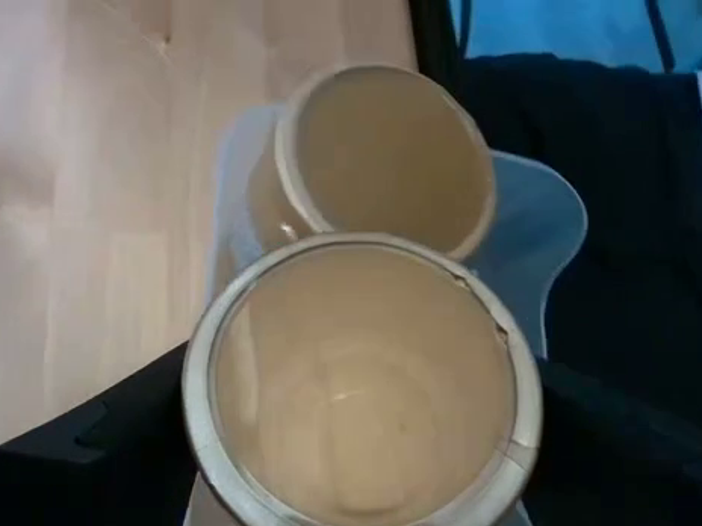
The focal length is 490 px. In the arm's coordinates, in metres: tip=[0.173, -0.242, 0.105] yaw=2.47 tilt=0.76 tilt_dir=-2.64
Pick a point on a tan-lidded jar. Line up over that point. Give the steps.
Tan-lidded jar: pixel (362, 392)
Spot straight below the gripper: (335, 362)
Error right in the picture ~ -0.006 m, ignoring height (the point only appears right of the landing spot because of the viewpoint)
Error up in the picture ~ -0.009 m
Picture right, in the arm's axes = (cos(yaw), sin(yaw)) = (cos(2.47), sin(2.47)) = (-0.783, 0.622)
Picture up, in the arm's axes = (-sin(yaw), cos(yaw)) = (-0.622, -0.783)
Move = error right * picture right + error up * picture up = -0.006 * (-0.783, 0.622) + (-0.009) * (-0.622, -0.783) = (0.010, 0.003) m
Goal = tip + move = (0.173, -0.242) + (0.010, 0.003) = (0.183, -0.239) m
Length of the move = sqrt(0.010**2 + 0.003**2) = 0.010 m
Already lined up (within 0.02 m)? 0.010 < 0.02, so yes
